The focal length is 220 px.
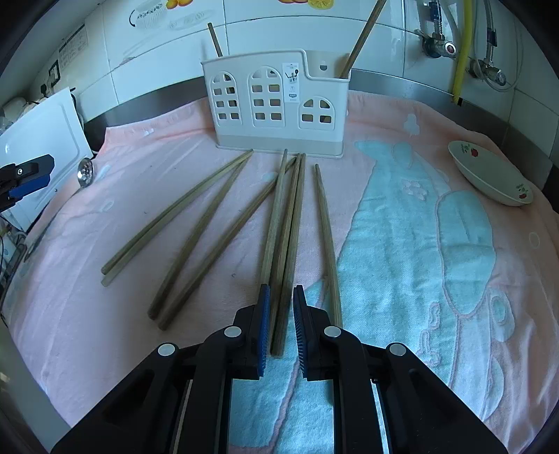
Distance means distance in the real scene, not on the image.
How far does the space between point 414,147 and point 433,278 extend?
271 millimetres

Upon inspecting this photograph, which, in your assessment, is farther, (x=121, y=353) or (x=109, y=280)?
(x=109, y=280)

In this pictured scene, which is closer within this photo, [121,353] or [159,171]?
[121,353]

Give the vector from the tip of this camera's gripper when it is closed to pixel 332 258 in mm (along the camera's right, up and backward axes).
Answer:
(37, 21, -23)

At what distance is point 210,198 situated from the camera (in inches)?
8.55

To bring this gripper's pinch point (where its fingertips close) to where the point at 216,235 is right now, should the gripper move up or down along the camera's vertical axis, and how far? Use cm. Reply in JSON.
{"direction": "up", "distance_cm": 3.9}

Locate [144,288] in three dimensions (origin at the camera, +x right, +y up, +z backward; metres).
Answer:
(-0.109, -0.042, -0.146)

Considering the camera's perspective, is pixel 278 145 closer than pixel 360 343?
No

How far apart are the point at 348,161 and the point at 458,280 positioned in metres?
0.195

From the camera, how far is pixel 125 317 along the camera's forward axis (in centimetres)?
12.9

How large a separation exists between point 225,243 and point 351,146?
0.240 m

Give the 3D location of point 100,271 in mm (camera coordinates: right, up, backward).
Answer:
(-179, -34, -159)

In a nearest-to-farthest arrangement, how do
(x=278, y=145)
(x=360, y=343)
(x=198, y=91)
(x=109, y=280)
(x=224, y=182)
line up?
(x=360, y=343) < (x=109, y=280) < (x=224, y=182) < (x=278, y=145) < (x=198, y=91)

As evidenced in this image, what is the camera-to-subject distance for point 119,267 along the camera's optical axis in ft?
0.527

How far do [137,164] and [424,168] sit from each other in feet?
1.534

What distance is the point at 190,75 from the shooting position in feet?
1.062

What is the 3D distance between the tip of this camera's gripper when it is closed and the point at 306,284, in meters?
0.025

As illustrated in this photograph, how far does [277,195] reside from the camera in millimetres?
209

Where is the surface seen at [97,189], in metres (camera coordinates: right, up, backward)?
(-0.316, 0.084, -0.267)

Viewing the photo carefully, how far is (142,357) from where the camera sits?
0.109m

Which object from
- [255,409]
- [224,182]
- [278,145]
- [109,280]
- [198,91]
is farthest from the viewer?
[198,91]

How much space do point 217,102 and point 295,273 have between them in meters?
0.256

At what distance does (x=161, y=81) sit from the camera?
1.078 ft

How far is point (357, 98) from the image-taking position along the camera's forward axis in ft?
0.986

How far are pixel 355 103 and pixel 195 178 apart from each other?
11.62 inches

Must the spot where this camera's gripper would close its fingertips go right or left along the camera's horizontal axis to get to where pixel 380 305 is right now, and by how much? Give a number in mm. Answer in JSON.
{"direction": "right", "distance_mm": 68}

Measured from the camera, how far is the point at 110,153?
0.375 meters
